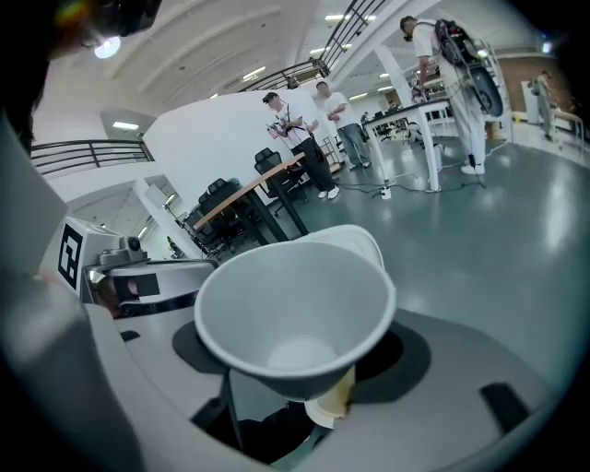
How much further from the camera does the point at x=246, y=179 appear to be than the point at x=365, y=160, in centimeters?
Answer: 54 cm
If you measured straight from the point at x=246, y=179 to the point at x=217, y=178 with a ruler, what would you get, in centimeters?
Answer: 65 cm
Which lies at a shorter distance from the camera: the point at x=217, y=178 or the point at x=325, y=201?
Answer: the point at x=325, y=201
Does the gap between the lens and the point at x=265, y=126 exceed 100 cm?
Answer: yes
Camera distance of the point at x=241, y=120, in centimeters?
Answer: 221 cm
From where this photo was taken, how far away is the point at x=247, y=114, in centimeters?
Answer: 219 cm
